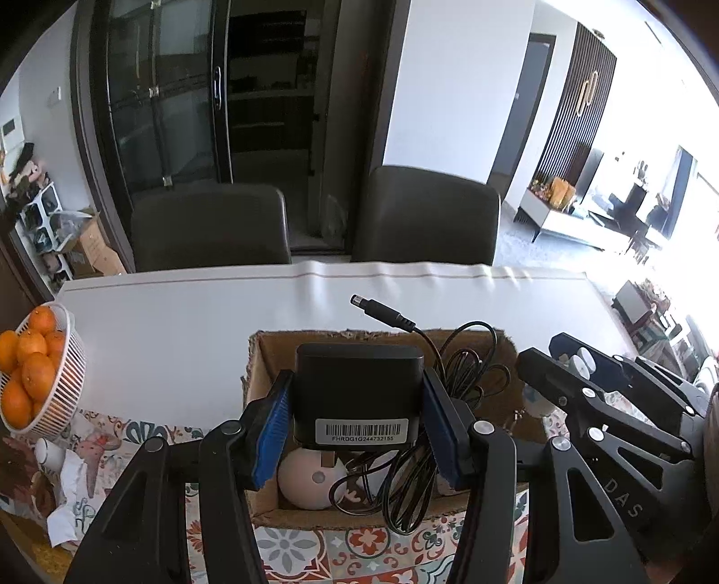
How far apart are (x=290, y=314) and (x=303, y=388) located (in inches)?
13.01

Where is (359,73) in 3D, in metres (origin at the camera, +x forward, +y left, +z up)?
(0.967, -0.013, 1.097)

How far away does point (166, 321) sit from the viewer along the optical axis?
37.8cm

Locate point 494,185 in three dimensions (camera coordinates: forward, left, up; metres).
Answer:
(2.825, -1.680, 1.454)

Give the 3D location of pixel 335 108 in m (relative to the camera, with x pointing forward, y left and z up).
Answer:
(1.109, 0.102, 0.969)

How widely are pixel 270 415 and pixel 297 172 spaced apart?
269.5cm

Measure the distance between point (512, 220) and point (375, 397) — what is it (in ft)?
9.543

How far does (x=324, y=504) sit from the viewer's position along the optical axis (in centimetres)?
22.3

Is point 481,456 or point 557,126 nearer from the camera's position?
point 481,456

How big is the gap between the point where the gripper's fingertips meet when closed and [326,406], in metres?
0.032

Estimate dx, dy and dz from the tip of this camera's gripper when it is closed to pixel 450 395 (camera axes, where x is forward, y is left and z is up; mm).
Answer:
(0, -48, -11)

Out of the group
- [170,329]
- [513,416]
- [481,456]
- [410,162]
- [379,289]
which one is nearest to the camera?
[481,456]

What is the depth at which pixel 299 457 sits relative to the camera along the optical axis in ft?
0.808

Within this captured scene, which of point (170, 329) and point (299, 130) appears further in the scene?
point (299, 130)

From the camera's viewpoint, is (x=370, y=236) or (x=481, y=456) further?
(x=370, y=236)

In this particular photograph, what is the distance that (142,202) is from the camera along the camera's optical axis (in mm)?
424

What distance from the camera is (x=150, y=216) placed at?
0.436 m

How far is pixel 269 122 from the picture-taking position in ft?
7.909

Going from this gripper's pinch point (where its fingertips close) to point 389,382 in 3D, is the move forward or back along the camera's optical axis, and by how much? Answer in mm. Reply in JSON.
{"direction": "back", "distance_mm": 27}

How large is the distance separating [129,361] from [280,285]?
0.293 meters

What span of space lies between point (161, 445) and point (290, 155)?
320.4cm

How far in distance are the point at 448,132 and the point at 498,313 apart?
3.354 feet

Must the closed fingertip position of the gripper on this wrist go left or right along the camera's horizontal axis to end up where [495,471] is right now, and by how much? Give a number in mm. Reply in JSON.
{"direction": "right", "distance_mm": 36}

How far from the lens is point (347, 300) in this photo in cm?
45.3

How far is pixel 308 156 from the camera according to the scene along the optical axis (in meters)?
2.688

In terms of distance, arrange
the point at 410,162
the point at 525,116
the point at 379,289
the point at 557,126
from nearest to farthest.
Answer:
the point at 379,289 < the point at 410,162 < the point at 557,126 < the point at 525,116

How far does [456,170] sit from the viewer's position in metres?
1.224
